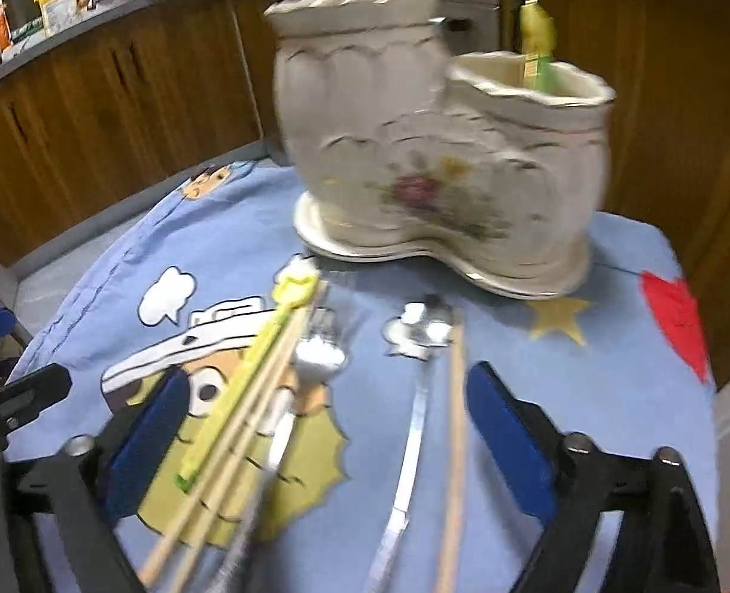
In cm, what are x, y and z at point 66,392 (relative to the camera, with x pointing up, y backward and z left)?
(-4.8, -12.3, 13.4)

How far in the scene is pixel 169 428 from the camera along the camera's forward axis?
0.092 meters

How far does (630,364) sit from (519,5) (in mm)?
373

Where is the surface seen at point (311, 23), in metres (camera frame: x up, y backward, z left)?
(0.109, -0.117, 0.019)

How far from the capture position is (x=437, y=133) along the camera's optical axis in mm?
145

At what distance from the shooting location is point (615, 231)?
0.740 ft

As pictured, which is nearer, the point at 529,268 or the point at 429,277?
the point at 529,268

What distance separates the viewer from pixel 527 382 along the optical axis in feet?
0.541

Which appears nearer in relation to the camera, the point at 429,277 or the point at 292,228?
the point at 429,277

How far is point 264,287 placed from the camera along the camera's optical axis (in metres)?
0.220

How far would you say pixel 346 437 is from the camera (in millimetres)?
156

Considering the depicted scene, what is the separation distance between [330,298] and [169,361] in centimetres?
10.0

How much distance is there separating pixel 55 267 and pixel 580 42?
1.603 m

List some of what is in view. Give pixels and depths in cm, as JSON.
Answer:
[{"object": "ceramic holder", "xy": [444, 154], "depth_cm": 14.8}, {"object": "chopstick", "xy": [453, 477], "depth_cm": 13.8}, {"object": "spoon", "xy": [413, 449], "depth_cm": 15.0}, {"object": "fork", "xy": [282, 437], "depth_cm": 15.6}]

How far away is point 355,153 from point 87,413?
7.92 inches

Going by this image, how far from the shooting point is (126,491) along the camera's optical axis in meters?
0.063

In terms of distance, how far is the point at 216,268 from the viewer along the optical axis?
23.0 cm

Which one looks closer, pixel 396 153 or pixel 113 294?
pixel 396 153
